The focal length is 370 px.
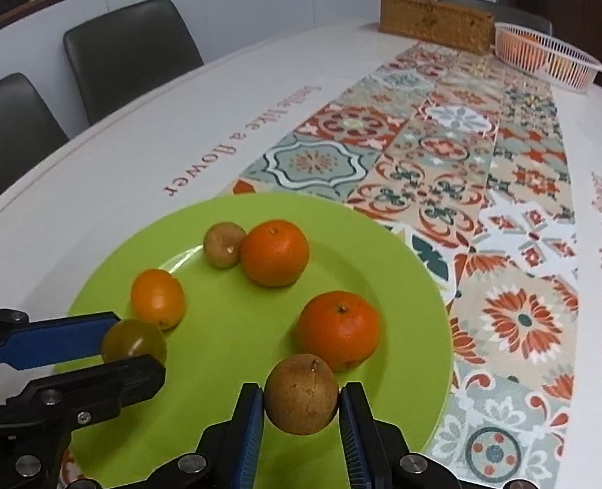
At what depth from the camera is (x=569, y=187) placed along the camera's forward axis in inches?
12.14

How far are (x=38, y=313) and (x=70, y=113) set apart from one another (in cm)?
82.6

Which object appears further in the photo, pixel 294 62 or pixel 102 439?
pixel 294 62

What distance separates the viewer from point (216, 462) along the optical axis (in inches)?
2.96

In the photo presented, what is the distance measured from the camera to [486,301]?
21.3 centimetres

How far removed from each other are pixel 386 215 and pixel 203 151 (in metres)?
0.197

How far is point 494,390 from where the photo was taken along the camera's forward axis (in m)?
0.170

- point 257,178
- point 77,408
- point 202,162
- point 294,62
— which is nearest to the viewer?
point 77,408

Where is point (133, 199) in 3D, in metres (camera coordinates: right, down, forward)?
(-0.150, -0.043, 0.309)

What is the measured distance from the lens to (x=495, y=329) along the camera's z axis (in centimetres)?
19.7

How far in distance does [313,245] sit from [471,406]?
13.5 centimetres

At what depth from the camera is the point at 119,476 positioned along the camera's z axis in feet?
0.424

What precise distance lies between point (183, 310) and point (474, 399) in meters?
0.167

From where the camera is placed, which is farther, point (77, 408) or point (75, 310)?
point (75, 310)

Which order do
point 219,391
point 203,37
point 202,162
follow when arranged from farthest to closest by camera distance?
1. point 203,37
2. point 202,162
3. point 219,391

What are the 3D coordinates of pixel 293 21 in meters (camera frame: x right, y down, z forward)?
(-0.036, -1.056, 1.519)

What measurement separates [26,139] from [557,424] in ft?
3.028

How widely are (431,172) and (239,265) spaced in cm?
19.2

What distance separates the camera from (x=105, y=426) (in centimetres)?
15.0

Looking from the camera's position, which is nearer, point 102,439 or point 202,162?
point 102,439

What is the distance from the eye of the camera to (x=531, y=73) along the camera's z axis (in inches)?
23.01

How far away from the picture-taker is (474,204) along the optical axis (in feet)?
0.925

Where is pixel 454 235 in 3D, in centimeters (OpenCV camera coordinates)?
(11.3, -0.9, 25.7)
